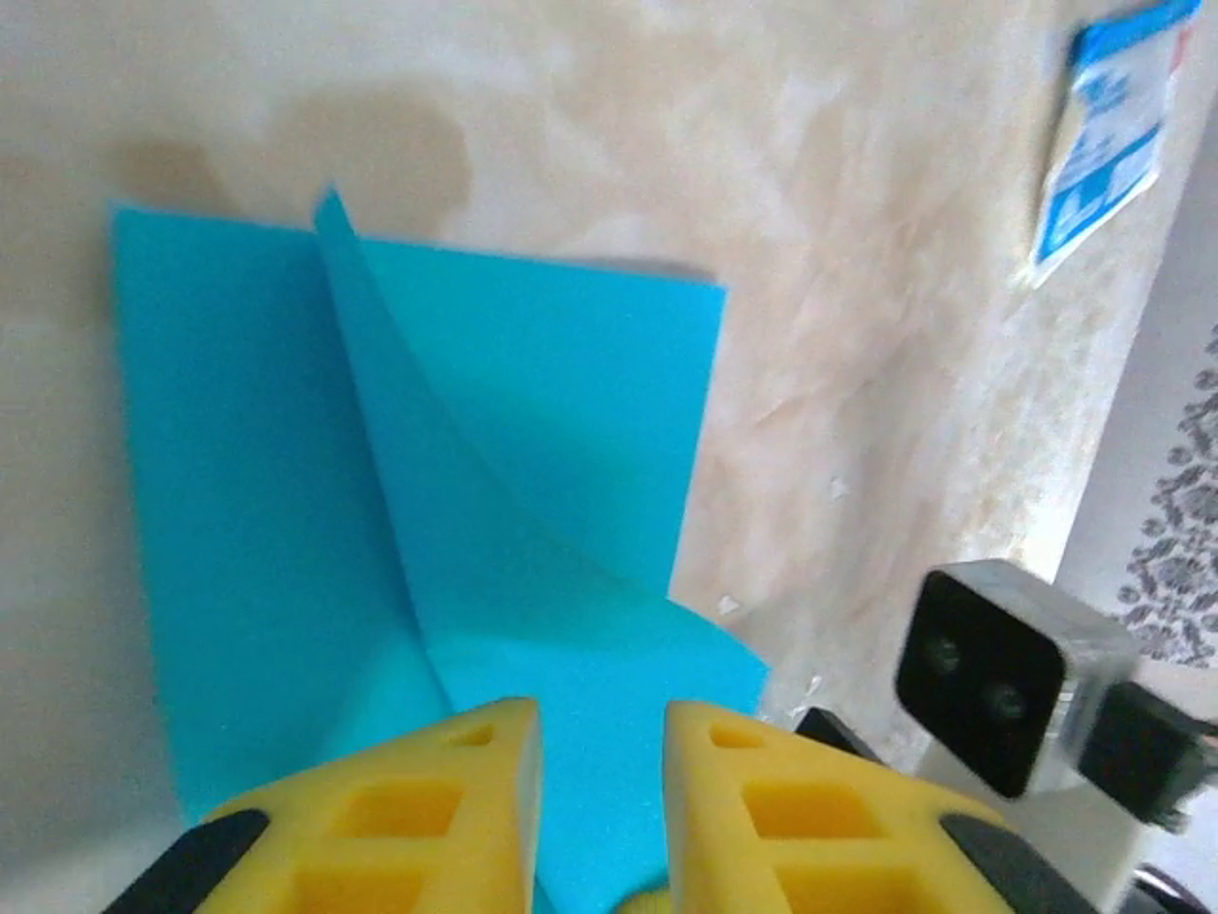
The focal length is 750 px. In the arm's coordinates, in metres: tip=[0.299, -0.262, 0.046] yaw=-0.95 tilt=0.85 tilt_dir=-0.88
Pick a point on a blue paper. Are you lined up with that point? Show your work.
Blue paper: at (535, 604)
Spot straight below the gripper: (461, 645)
Error right in the image: about 0.013 m
Error up in the image: about 0.002 m
Image right, in the arm's axes = (cos(yaw), sin(yaw)) = (cos(-0.95), sin(-0.95)) = (0.582, -0.813)
Image up, in the arm's axes = (-sin(yaw), cos(yaw)) = (0.813, 0.582)
Move = error right * image right + error up * image up = 0.013 * (0.582, -0.813) + 0.002 * (0.813, 0.582) = (0.009, -0.009) m
Target = tip + move = (0.299, -0.262) + (0.009, -0.009) = (0.308, -0.271) m
Length of the move = sqrt(0.009^2 + (-0.009)^2) = 0.013 m
Lined up (within 0.02 m)? 0.013 < 0.02, so yes
